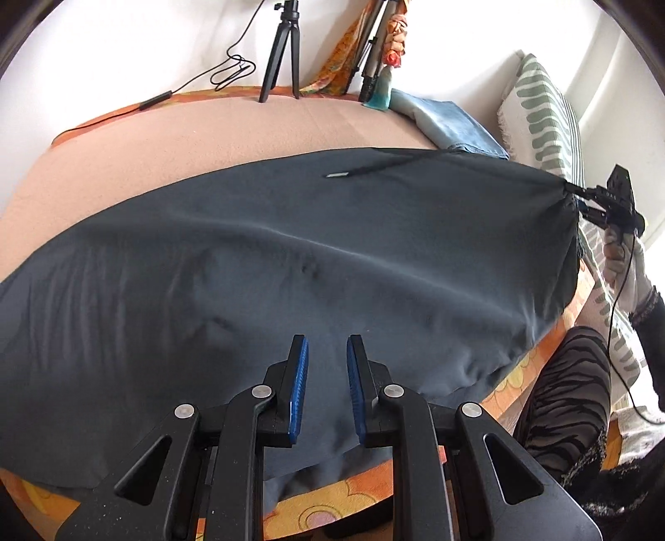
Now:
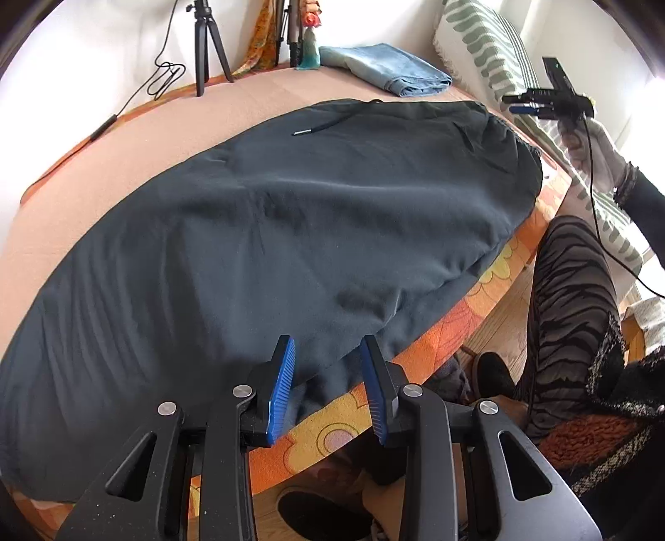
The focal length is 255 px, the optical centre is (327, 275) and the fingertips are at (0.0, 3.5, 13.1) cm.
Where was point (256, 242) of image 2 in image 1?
[284, 300]
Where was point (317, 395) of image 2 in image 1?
[308, 481]
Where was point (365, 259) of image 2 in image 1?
[392, 352]
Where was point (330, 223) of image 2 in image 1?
[367, 301]
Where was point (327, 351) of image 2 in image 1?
[331, 444]
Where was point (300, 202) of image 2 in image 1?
[343, 271]
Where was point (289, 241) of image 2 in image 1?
[320, 309]
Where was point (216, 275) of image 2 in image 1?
[231, 325]
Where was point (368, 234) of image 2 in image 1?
[401, 323]
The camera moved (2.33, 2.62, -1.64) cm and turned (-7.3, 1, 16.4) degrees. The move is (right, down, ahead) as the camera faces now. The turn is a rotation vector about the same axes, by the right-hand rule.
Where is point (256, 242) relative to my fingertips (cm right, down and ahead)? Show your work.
Match in image 1: (284, 300)
Lens distortion: small
With the camera's turn undone = (284, 300) rotated by (7.3, -1, -16.4) degrees = (284, 280)
Parallax in y = 280 - 242 = 38 px
Pixels from centre = 280 - 275 = 5 px
Depth = (focal length * move down - pixels from centre * move ahead) / parallax = (255 * 2.62 - 5 * (-1.64)) / 38 = (668.1 - (-8.2)) / 38 = 676.3 / 38 = 17.8 cm
Right of the camera ~ -5.2 cm
Down from the camera ~ -2.4 cm
Offset = (right, down, depth) - fingertips = (-5.2, -2.4, 17.8) - (0.0, 3.5, 13.1) = (-5.2, -5.9, 4.7) cm
Would the fingertips close on that exact spot? no
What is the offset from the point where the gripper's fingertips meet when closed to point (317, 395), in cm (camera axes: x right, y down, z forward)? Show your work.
Match in image 1: (308, 481)
Lens distortion: too large to triangulate
Depth by eye ~ 13.7 cm
Right of the camera ~ -0.6 cm
Down from the camera ~ 7.0 cm
Offset = (right, down, depth) - fingertips = (-0.6, 7.0, 13.7) - (0.0, 3.5, 13.1) = (-0.6, 3.5, 0.6) cm
Would the fingertips close on that exact spot? no
